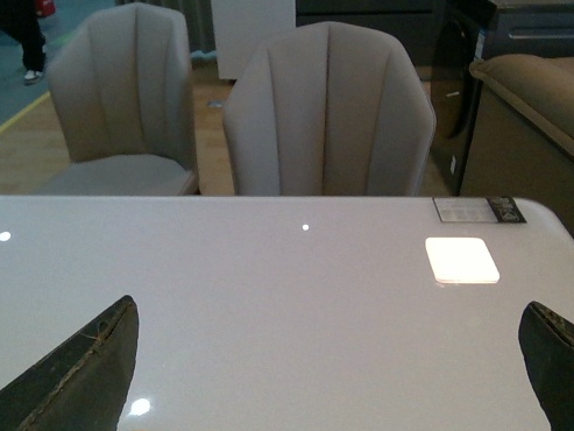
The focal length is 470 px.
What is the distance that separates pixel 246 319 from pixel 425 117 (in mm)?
582

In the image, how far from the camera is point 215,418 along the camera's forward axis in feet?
1.515

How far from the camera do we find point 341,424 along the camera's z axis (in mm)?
463

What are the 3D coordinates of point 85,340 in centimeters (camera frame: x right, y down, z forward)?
(-3.6, 2.2, 8.2)

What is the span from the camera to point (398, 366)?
1.714 ft

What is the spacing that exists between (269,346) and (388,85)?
65.8 cm

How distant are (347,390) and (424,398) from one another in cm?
8.1

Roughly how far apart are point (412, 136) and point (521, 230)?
30.0 centimetres

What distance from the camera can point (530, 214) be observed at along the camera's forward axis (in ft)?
2.545

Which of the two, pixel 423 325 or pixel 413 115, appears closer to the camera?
pixel 423 325

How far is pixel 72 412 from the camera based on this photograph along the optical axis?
2.93 inches

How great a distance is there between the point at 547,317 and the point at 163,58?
127.8 cm

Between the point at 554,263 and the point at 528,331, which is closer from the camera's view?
the point at 528,331

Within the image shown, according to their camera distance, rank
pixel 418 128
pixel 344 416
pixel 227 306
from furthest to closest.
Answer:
pixel 418 128 → pixel 227 306 → pixel 344 416

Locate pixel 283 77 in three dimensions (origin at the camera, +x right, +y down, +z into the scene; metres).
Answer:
(-0.008, -0.300, 1.006)

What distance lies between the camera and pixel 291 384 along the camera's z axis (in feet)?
1.647

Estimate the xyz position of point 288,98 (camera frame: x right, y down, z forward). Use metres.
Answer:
(0.003, -0.256, 1.014)

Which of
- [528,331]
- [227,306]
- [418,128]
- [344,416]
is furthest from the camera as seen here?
[418,128]

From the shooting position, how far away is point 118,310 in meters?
0.092

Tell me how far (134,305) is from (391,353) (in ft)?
1.595

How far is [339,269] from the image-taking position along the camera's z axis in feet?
2.193

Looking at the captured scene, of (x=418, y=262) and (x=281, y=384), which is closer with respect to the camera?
(x=281, y=384)

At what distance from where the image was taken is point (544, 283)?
2.081 ft
